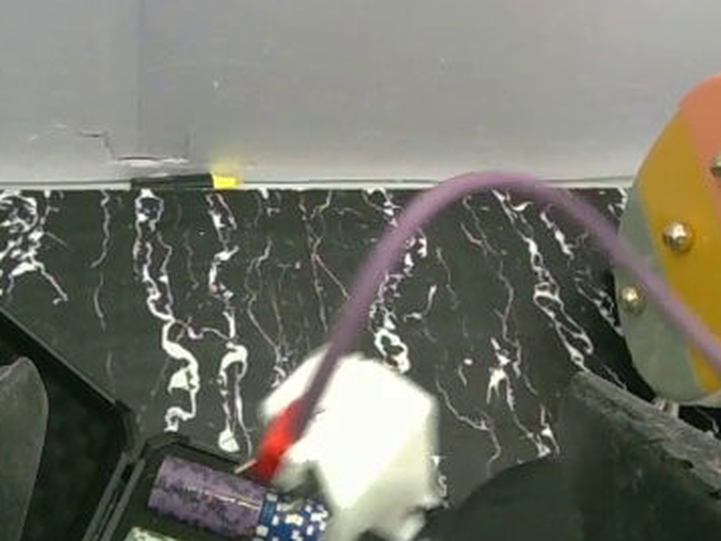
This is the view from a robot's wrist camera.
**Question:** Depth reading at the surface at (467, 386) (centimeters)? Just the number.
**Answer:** 70.2

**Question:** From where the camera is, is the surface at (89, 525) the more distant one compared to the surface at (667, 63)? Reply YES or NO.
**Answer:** NO.

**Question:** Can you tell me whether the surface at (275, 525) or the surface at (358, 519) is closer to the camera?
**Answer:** surface at (358, 519)

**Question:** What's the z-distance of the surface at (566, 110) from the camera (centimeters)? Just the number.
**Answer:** 83.5

